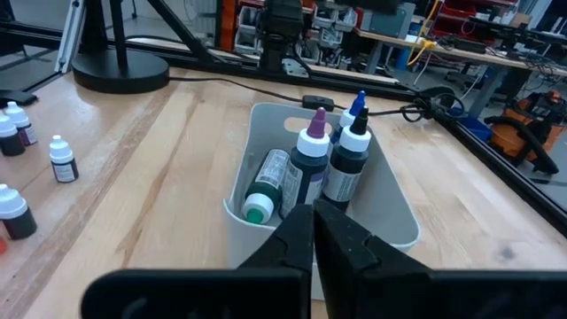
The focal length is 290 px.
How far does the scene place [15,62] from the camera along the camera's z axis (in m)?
0.49

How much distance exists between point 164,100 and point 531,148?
2785 millimetres

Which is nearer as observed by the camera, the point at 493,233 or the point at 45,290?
the point at 45,290

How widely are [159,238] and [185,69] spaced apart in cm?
44.3

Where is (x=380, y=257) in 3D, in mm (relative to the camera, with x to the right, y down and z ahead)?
(21, 21, 63)

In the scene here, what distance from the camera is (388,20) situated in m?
1.98

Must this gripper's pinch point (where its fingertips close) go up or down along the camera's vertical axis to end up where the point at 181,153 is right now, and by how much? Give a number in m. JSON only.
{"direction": "up", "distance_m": 0.028}

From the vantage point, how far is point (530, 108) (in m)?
2.23

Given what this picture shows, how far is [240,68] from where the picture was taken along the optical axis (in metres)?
0.61

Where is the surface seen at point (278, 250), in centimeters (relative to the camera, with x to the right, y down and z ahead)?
(-0.2, 2.1, 6.7)

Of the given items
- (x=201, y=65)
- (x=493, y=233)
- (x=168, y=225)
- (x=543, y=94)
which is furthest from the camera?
(x=543, y=94)

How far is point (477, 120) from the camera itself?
2482 mm

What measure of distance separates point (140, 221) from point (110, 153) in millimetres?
121

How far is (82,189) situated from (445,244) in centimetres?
38.0

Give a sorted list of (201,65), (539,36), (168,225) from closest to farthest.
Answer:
(168,225) < (201,65) < (539,36)

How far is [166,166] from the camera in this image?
0.34 m

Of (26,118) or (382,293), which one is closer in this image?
(382,293)

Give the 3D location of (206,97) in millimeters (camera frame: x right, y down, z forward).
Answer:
(-139, -114, 510)

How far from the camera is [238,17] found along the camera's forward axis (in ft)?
7.11

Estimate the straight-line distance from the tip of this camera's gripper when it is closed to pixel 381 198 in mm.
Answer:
181

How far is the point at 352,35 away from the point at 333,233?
235.8 cm

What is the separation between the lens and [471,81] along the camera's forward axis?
3.53m

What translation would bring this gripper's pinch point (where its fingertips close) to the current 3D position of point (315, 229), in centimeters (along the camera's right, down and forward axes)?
(-0.1, 0.3, -2.0)

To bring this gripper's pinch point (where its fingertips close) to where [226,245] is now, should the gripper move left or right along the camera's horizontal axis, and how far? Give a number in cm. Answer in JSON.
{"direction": "left", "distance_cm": 6.4}

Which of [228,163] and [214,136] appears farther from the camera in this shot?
[214,136]

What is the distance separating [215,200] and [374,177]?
16.7cm

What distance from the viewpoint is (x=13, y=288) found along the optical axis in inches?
7.84
